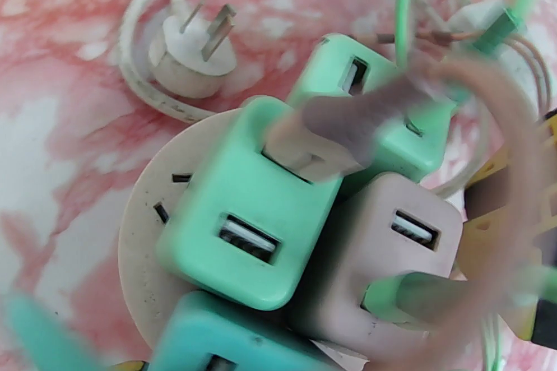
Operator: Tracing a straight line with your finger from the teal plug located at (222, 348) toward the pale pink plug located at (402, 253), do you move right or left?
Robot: right
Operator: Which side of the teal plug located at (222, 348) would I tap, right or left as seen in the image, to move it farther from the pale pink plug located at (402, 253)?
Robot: right
